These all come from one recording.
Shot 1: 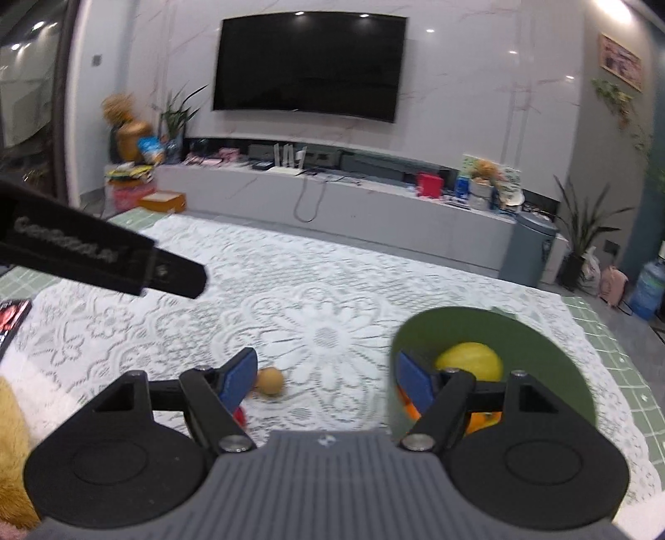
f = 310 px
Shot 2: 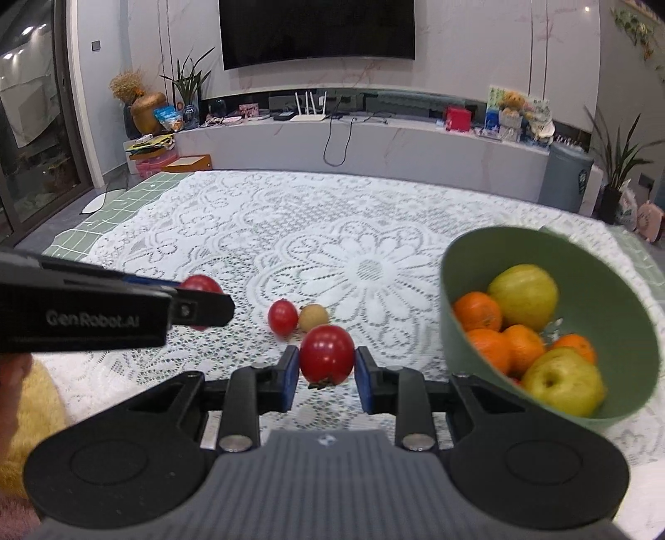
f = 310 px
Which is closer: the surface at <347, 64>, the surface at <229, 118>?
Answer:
The surface at <347, 64>.
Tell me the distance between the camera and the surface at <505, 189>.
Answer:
147.7 cm.
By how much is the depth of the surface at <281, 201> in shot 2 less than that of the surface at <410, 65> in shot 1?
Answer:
99.2 cm.
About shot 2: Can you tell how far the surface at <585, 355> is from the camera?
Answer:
17.8 cm.
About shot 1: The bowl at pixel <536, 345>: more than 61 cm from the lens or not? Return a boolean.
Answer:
False
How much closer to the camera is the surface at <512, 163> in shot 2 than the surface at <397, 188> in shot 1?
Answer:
37.9 cm.
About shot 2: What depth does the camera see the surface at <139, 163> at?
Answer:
189.2 cm.
